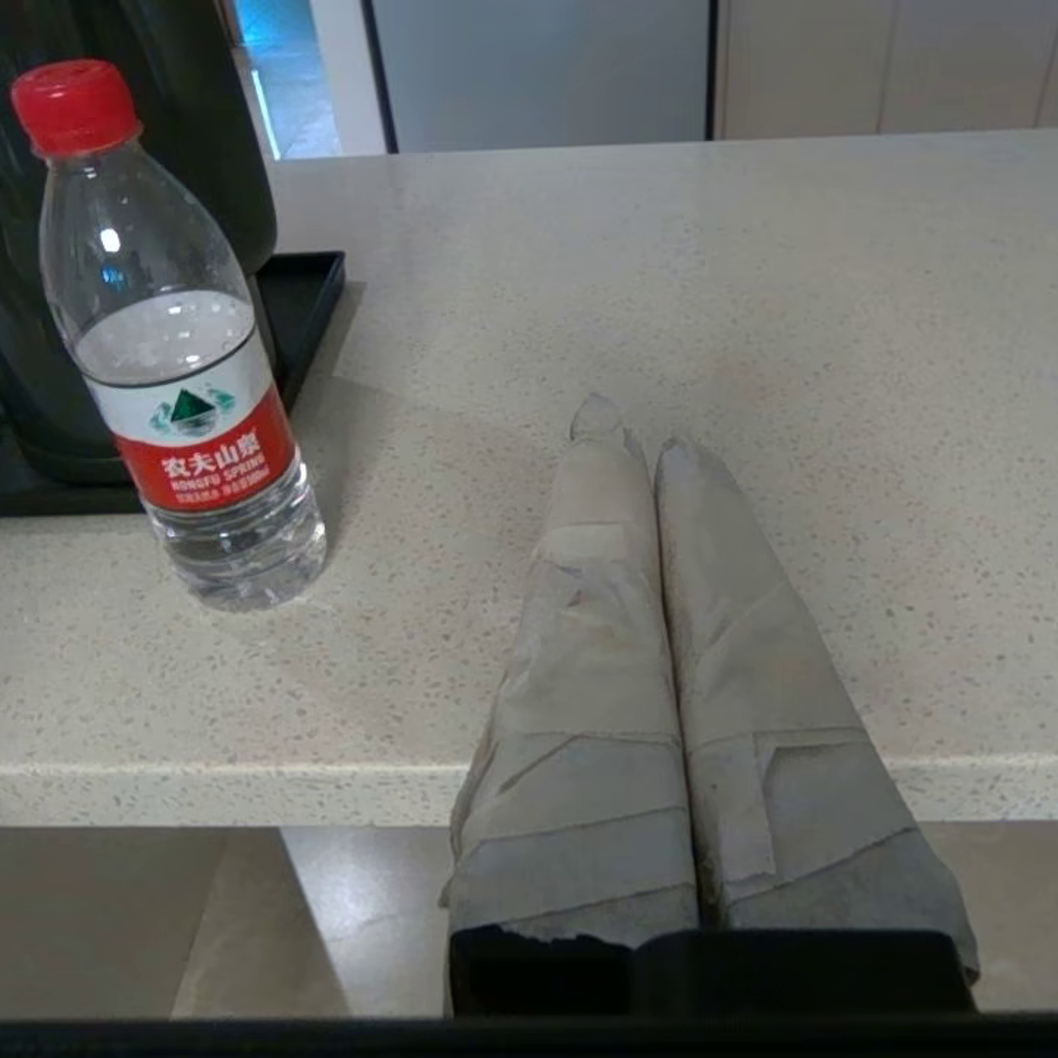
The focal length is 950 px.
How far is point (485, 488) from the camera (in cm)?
43.6
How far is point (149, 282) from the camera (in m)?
0.296
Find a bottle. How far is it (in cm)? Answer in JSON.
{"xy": [143, 276], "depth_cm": 29.5}
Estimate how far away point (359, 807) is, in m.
0.343
